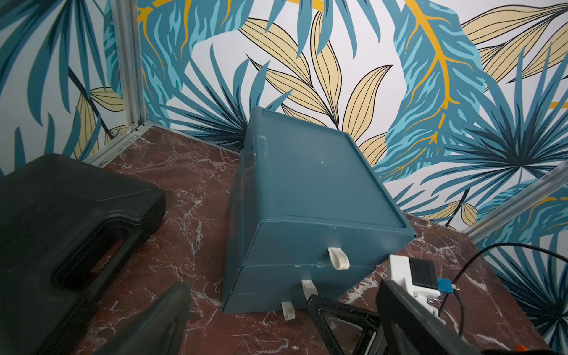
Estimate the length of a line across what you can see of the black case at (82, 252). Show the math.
Real size ~ 22.6 cm
Edges: (82, 163), (82, 333)
Size in the image = 333 - 163 = 170 px
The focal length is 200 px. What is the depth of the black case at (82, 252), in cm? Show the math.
Depth = focal length * real size / size in the image = 200 * 22.6 / 170 = 26.6 cm
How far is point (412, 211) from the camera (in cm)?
72.9
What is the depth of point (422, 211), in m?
0.73
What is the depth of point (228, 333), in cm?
28.7
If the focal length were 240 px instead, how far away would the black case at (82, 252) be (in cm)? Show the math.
Depth = focal length * real size / size in the image = 240 * 22.6 / 170 = 31.9 cm
